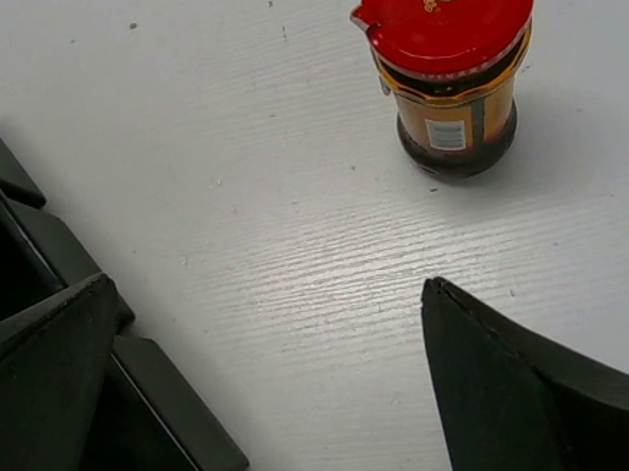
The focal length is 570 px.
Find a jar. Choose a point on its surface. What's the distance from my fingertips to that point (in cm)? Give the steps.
Where the fingertips would meet: at (268, 289), depth ≈ 14.9 cm
Jar: at (444, 12), depth ≈ 21.6 cm
Ahead = object depth - fingertip depth = 21.6 - 14.9 = 6.7 cm
Right of the fingertips ≈ 6.5 cm
Down from the fingertips ≈ -9.9 cm
Distance = √(ahead² + right² + down²) = √(6.7² + 6.5² + (-9.9)²) = 13.6 cm
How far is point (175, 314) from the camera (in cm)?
36.8
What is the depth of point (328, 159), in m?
0.363
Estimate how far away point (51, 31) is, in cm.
46.4
